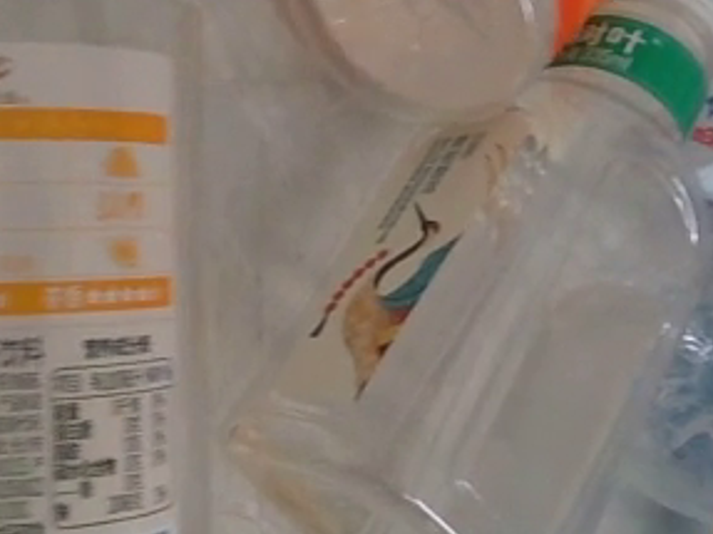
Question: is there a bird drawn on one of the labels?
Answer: yes, a long-necked one

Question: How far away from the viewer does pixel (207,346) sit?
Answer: 20.5 centimeters.

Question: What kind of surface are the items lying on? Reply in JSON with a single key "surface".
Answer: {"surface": "pale, whitish-grey surface"}

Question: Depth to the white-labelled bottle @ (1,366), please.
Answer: 12.2 centimeters.

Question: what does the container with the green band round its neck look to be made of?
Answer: clear plastic

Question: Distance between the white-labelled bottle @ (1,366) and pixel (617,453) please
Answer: 12.9 centimeters.

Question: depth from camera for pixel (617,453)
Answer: 20.6 centimeters.

